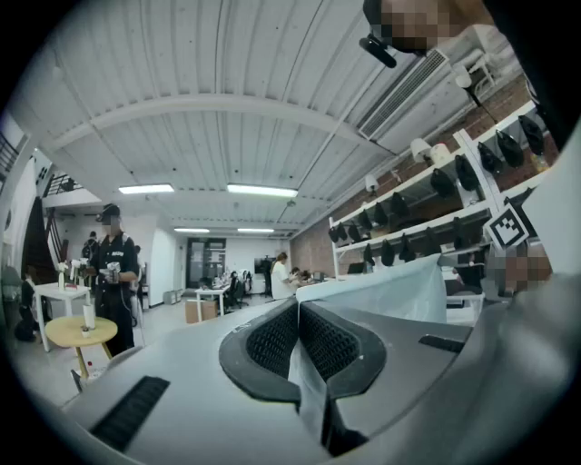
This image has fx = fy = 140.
A string stretched from the point at column 315, row 186 to the point at column 186, row 158 would measure two hundred forty-seven centimetres.
Taking depth into account, the point at column 381, row 187 and the point at column 213, row 218 are four hundred sixty-four centimetres apart.
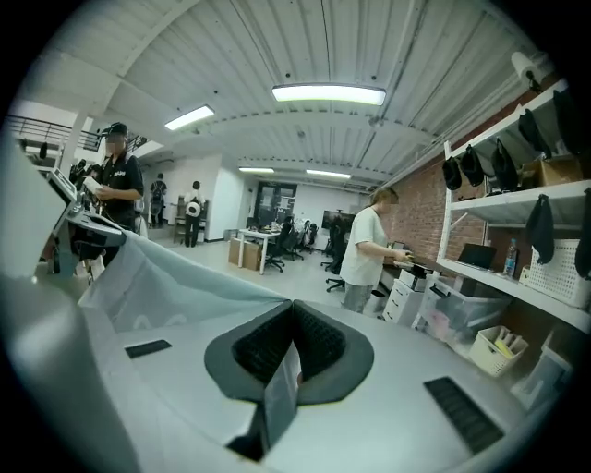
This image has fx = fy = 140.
A string stretched from the point at column 294, row 263 to the point at column 241, row 156 would measure three hundred sixty-one centimetres.
Taking depth into account, the point at column 317, row 147 and the point at column 338, row 249 are two hundred thirty-four centimetres apart.
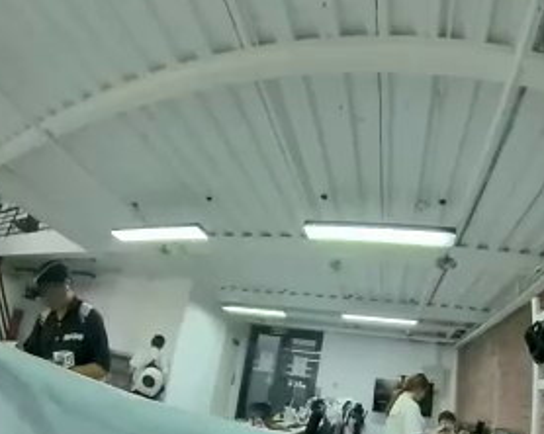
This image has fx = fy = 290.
A string stretched from the point at column 181, row 290 to the point at column 380, row 386 would measure three hundred eighty-eight centimetres.
Taking depth into account, the point at column 94, row 194 and the point at column 173, row 343 are two hundred fifty-three centimetres apart.
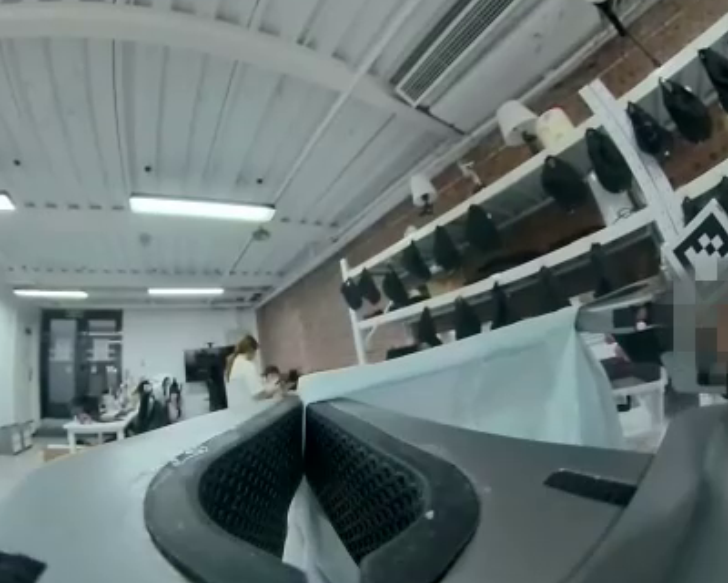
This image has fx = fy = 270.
A string stretched from the point at column 295, row 90 to the point at column 335, row 359 would measure three hundred two centimetres.
Taking depth into account, the point at column 190, row 204 and the point at column 308, row 361 are two hundred ninety-four centimetres apart.
